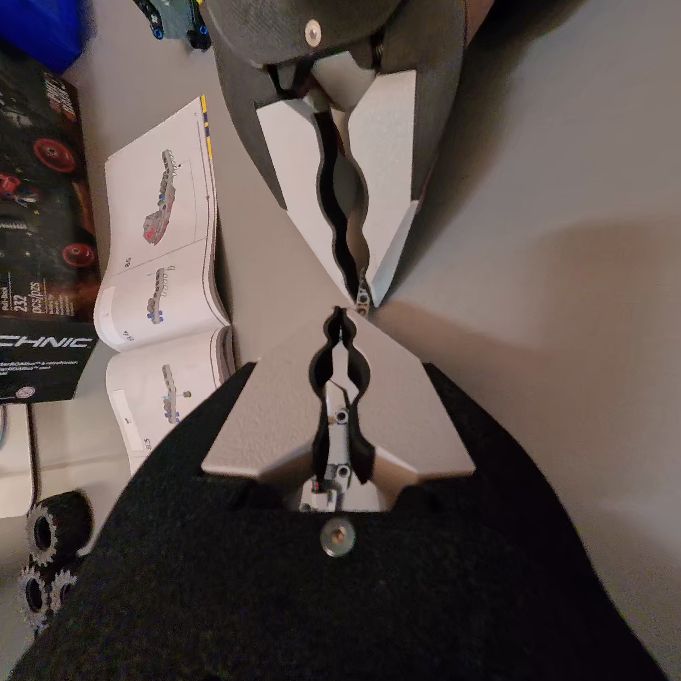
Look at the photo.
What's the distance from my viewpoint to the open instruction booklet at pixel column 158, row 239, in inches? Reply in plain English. The open instruction booklet at pixel column 158, row 239 is at a depth of 10 inches.
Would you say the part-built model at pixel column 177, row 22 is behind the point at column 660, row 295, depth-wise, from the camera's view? yes
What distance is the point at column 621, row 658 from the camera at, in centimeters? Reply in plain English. Measured from the camera, the point at column 621, row 658 is 4 centimeters away.
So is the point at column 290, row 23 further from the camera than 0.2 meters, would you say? no
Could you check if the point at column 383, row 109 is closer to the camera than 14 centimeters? yes
